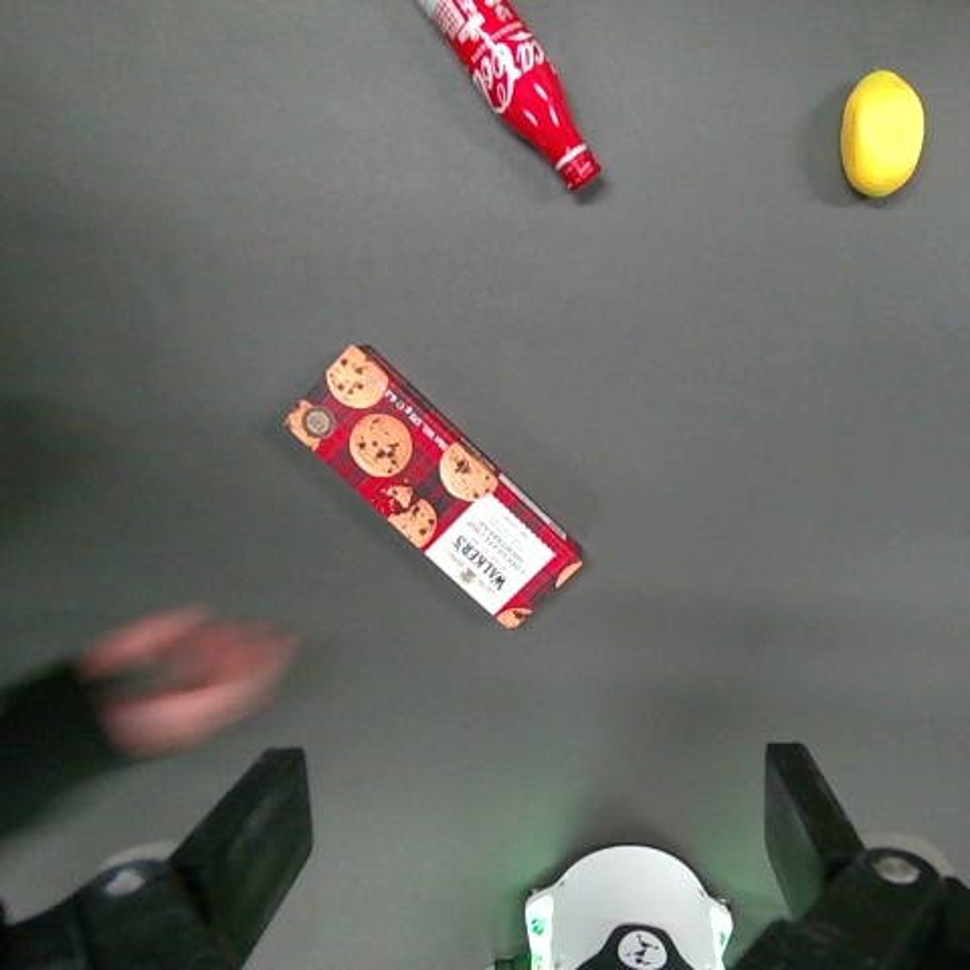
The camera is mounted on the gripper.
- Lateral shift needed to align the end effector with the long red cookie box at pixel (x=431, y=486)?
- Left 10.0 cm.
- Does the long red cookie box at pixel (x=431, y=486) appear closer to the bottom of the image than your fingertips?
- No.
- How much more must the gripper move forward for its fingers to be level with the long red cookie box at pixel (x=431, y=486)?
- 41.8 cm.
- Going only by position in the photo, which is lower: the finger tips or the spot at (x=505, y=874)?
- The spot at (x=505, y=874).
